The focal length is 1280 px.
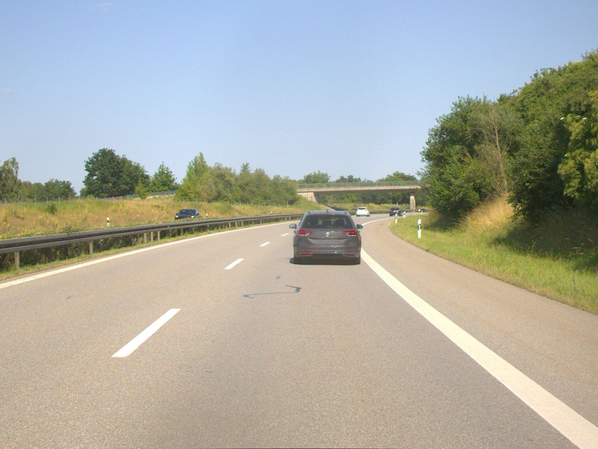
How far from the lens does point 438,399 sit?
33.2 feet

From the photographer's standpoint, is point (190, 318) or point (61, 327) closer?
point (61, 327)

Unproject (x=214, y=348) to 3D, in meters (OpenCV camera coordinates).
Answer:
(-0.89, 1.30, 13.51)

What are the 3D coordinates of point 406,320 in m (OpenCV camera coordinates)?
(1.42, 1.27, 16.98)

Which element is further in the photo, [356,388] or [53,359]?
[53,359]

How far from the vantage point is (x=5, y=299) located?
65.0 ft

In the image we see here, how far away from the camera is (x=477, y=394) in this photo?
10.4 metres

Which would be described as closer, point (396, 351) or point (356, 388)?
point (356, 388)

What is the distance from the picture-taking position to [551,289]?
75.3ft

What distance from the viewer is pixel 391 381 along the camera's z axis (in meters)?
11.1

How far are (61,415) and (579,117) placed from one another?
98.1 feet

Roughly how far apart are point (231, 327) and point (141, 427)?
7.07m

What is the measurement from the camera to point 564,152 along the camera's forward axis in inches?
1785

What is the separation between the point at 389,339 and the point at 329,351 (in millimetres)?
1416

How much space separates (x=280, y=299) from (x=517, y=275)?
26.7 feet

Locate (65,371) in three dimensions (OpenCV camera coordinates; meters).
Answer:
(-2.10, 1.31, 11.51)

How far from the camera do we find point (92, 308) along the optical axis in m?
18.1

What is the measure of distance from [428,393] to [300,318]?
6696 millimetres

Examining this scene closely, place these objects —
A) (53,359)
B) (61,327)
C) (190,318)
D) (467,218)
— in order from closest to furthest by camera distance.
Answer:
(53,359)
(61,327)
(190,318)
(467,218)

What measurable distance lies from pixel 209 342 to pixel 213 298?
6.54 metres

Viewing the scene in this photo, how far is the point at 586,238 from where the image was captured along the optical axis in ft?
133

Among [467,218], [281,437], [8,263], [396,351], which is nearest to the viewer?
[281,437]

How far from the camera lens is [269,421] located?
9.01 meters
